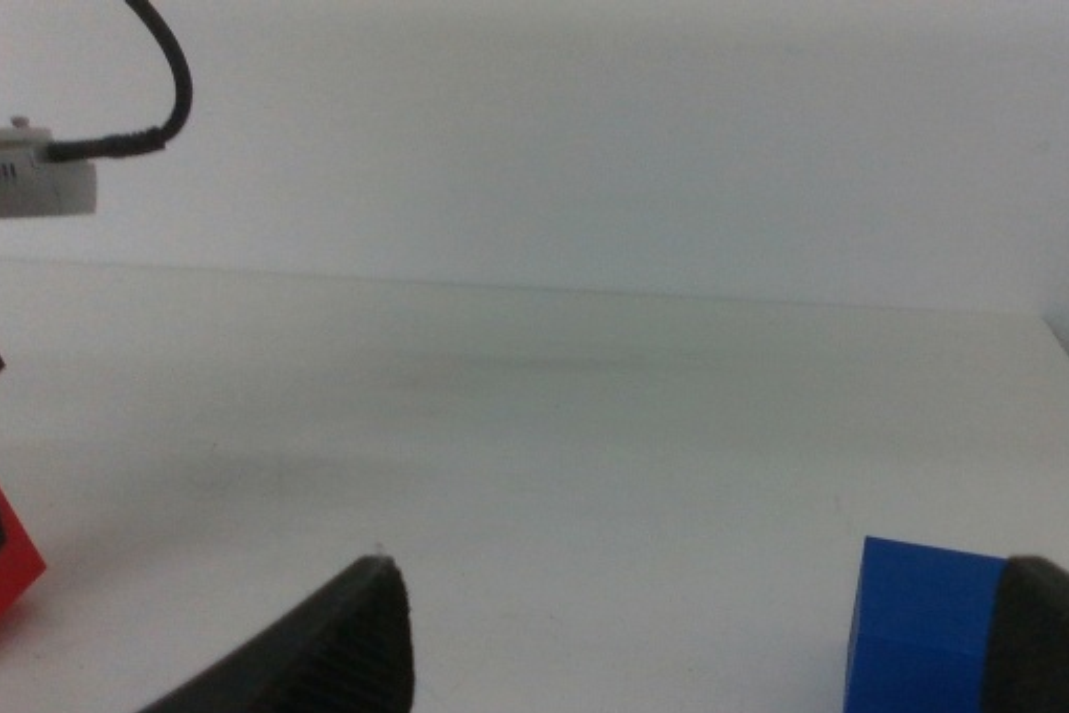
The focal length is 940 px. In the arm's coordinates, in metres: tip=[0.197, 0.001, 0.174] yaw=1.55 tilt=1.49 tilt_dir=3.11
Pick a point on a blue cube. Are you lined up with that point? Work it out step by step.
Blue cube: at (925, 636)
Spot straight below the gripper: below the picture
Offset right in the picture ≈ 0.078 m
Offset up in the picture ≈ 0.128 m
Picture right, in the arm's axes = (cos(yaw), sin(yaw)) = (cos(1.55), sin(1.55)) = (0.021, 1.000)
Picture up, in the arm's axes = (-sin(yaw), cos(yaw)) = (-1.000, 0.021)
Move = offset right · picture right + offset up · picture up = 0.078 · (0.021, 1.000) + 0.128 · (-1.000, 0.021) = (-0.126, 0.081) m
New position = tip + move = (0.197, 0.001) + (-0.126, 0.081) = (0.071, 0.082) m
Distance to move = √((-0.126)² + 0.081²) = 0.150 m
Lined up (within 0.02 m)? 0.150 ≥ 0.02, so no
